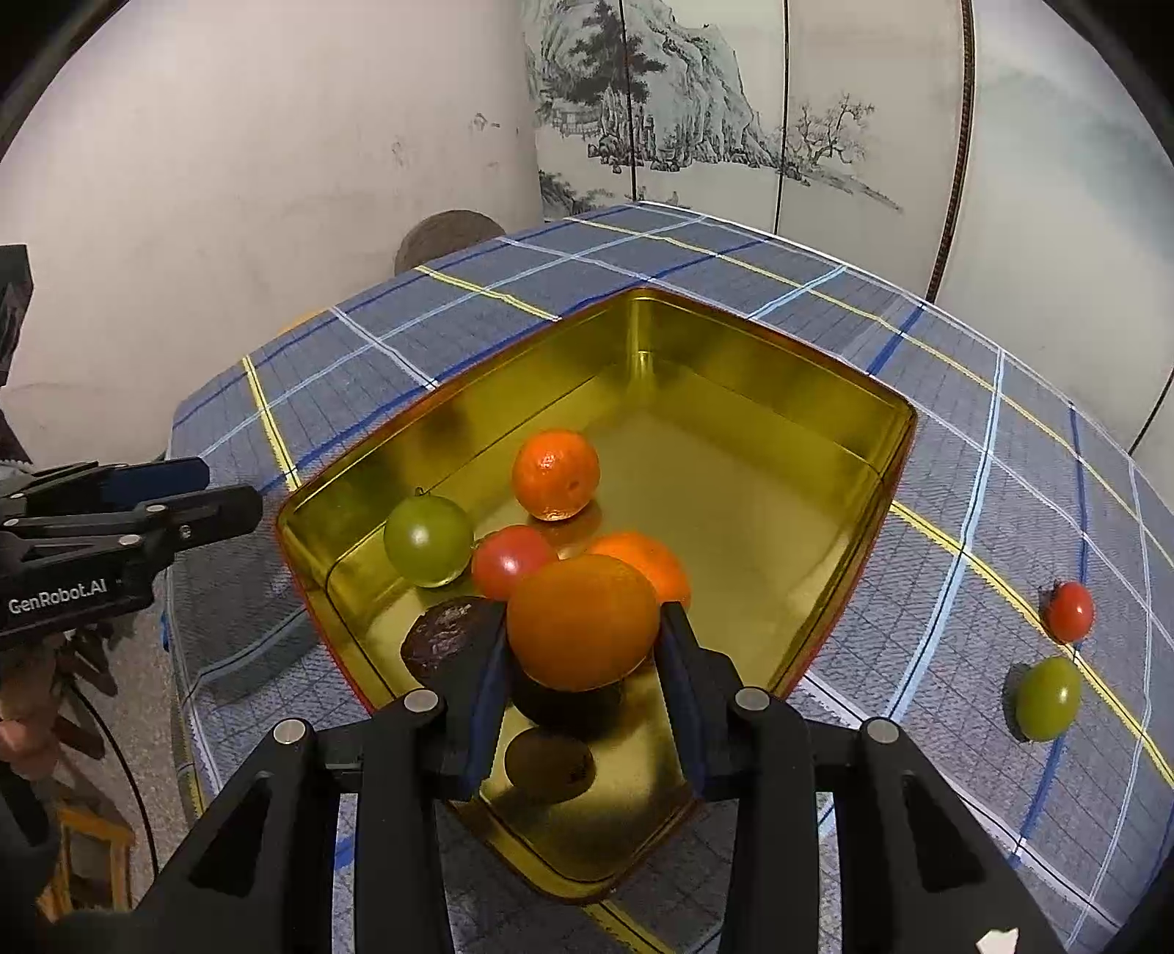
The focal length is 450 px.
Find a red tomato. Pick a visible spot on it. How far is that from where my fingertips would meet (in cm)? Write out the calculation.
Where the fingertips would meet: pixel (586, 622), depth: about 12.9 cm
Red tomato: pixel (510, 562), depth: about 15.5 cm
Ahead = object depth - fingertip depth = 15.5 - 12.9 = 2.6 cm
Right of the fingertips: about -2.7 cm
Down from the fingertips: about -1.4 cm
Distance = sqrt(ahead^2 + right^2 + down^2) = sqrt(2.6^2 + (-2.7)^2 + (-1.4)^2) = 4.0 cm
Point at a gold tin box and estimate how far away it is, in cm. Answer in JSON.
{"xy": [843, 412], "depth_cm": 20.2}
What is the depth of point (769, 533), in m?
0.187
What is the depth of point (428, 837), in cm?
4.8
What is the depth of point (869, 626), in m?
0.154
